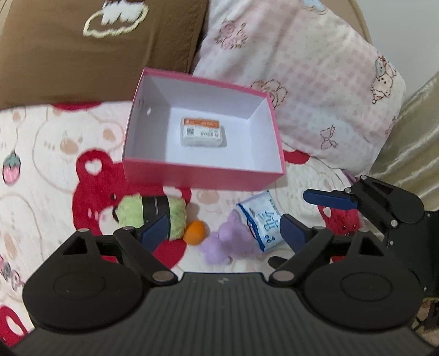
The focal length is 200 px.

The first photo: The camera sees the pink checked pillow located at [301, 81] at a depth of 0.438 m.
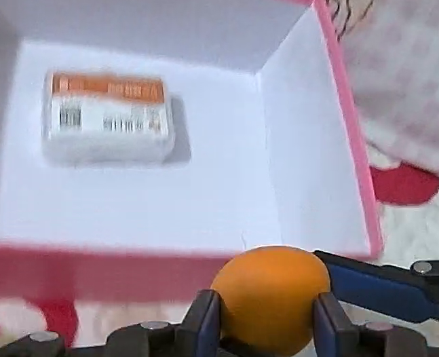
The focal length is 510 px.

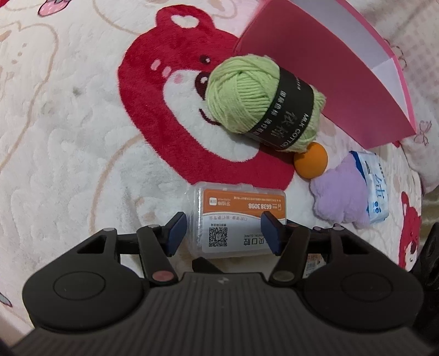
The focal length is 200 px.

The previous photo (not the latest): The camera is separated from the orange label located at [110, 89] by 0.341 m.
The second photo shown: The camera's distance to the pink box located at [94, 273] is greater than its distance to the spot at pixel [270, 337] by 0.100 m.
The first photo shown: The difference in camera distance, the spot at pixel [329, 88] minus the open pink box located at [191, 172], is 0.105 m.
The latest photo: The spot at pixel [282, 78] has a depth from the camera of 0.159 m.
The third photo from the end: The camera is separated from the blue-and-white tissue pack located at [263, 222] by 0.404 m.
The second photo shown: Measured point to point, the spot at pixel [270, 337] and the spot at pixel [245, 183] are 0.252 m apart.
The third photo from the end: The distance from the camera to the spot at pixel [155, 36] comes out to 0.339 m.
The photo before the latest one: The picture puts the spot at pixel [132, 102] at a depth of 0.343 m.
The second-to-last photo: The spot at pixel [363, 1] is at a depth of 0.375 m.
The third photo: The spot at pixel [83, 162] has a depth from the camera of 0.134 m.
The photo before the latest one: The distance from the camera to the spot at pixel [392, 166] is 0.459 m.
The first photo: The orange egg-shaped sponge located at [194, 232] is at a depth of 0.345 m.
